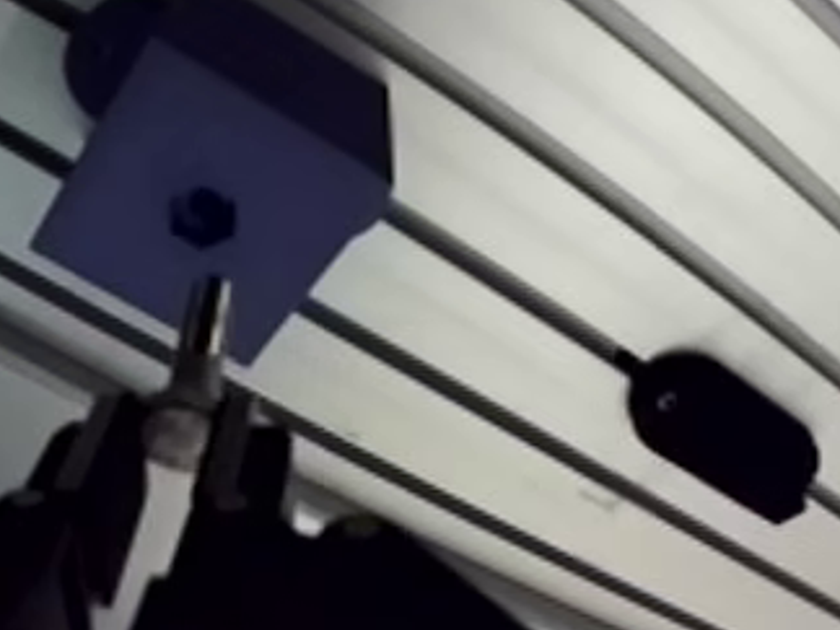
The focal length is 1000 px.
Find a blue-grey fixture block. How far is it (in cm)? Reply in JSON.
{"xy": [229, 182], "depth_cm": 26.0}
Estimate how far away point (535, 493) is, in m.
0.42
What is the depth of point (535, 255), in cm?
35.3
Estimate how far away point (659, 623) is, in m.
0.48
